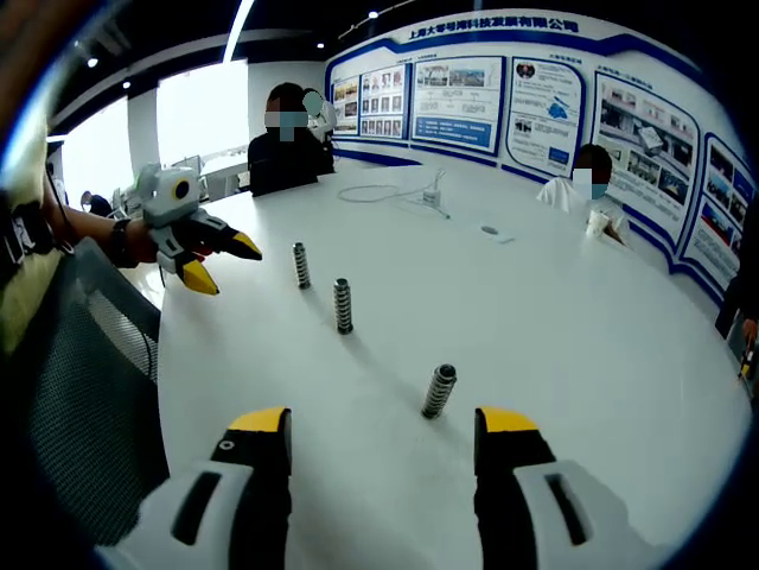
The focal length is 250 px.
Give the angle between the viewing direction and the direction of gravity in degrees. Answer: 54
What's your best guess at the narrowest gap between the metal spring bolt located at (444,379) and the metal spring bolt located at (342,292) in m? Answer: 0.104
